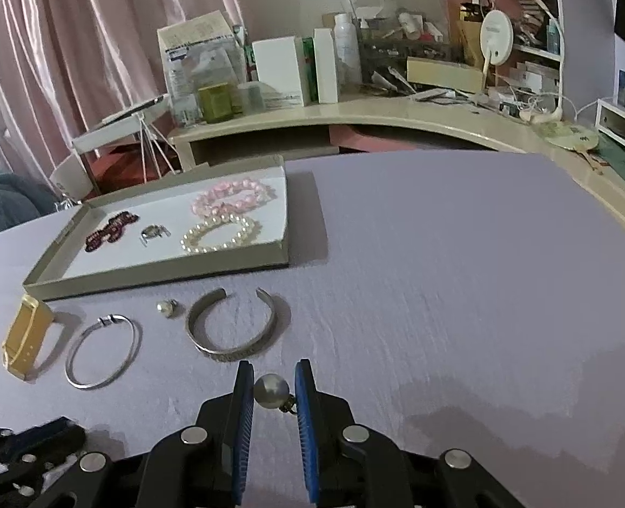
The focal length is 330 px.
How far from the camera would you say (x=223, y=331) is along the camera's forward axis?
0.746ft

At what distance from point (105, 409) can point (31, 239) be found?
1.415 ft

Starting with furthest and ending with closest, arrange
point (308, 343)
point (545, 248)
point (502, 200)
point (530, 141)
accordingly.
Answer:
point (530, 141) > point (502, 200) > point (545, 248) > point (308, 343)

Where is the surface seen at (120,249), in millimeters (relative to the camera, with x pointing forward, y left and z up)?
(334, 216, 9)

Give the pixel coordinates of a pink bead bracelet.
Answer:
(232, 193)

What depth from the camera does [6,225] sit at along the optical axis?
2.540 feet

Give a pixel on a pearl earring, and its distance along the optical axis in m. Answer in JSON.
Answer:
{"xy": [272, 389], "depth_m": 0.110}

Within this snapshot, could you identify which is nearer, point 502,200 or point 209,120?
point 502,200

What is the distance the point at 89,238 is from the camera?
1.167ft

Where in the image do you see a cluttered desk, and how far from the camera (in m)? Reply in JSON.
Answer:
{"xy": [383, 109], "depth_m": 0.713}

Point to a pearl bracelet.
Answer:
[221, 233]

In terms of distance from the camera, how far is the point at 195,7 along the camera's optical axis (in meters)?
0.829

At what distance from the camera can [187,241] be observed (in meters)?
0.314

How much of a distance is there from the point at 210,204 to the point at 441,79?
2.513ft

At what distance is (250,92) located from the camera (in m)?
0.759

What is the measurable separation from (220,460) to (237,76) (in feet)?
2.802

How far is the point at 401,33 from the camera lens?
845 mm

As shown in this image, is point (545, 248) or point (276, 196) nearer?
point (545, 248)

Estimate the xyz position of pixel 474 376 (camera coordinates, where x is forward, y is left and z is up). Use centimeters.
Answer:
(17.9, -10.3, -7.3)

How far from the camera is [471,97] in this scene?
754 mm

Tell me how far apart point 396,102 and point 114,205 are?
67.8 cm
